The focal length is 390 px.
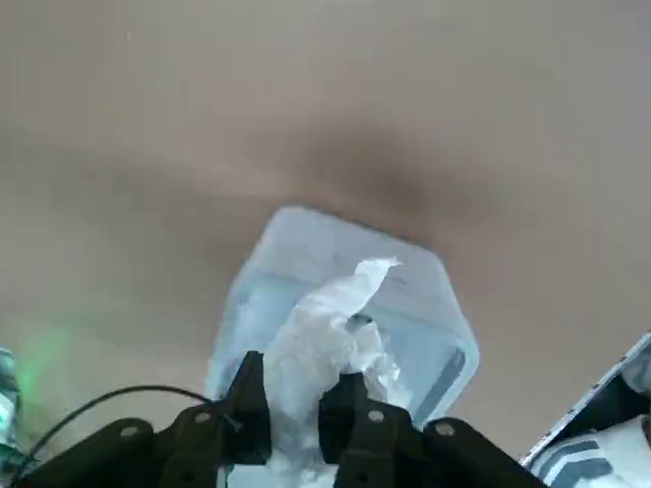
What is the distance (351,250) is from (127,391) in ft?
1.076

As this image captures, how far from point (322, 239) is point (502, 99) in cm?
15.8

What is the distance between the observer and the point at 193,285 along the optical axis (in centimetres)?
36.2

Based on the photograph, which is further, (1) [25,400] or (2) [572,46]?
(1) [25,400]

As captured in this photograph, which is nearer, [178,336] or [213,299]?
[213,299]

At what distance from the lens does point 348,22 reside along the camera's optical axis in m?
0.255

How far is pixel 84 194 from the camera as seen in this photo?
1.073 feet

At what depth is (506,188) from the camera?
0.299m

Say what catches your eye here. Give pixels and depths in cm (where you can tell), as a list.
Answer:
- stainless steel trash bin [442, 305]: 25.3 cm
- used tissue [329, 330]

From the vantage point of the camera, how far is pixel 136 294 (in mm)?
372

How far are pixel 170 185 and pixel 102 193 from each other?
0.201 ft

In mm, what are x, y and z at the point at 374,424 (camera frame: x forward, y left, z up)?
(99, -12, -45)

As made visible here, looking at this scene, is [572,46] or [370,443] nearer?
[370,443]

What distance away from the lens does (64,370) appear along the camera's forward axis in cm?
42.8

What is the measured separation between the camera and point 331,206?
0.317m

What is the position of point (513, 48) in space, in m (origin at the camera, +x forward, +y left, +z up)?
(0.255, -0.121, 0.131)

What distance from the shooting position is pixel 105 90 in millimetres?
286

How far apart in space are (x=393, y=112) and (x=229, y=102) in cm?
11.8
